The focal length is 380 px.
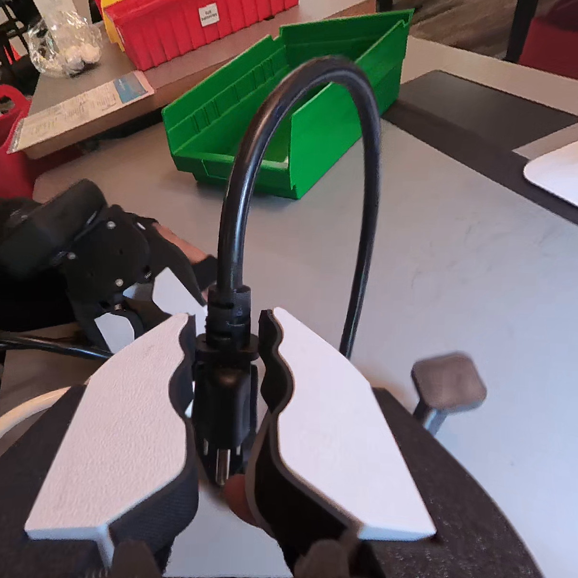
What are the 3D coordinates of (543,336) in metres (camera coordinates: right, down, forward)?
(0.181, 0.037, 0.306)

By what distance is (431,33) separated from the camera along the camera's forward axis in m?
2.943

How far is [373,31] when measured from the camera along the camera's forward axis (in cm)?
59.8

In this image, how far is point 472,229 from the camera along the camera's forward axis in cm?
40.2

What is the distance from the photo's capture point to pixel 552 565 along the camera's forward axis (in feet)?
0.676

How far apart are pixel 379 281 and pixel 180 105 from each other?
0.372 meters

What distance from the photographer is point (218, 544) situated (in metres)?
0.227

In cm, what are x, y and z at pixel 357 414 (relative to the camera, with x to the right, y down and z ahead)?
(1.5, 2.8, 8.4)

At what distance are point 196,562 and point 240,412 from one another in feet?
0.536

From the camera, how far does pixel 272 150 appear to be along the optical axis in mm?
600

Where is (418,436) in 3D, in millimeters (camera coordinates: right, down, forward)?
(26, 31, 81)

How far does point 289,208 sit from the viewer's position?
48.6 cm

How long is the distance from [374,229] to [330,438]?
15.0 centimetres

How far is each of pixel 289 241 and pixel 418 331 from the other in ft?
0.583

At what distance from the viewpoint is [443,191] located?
451mm

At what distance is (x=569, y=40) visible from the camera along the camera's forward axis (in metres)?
1.826
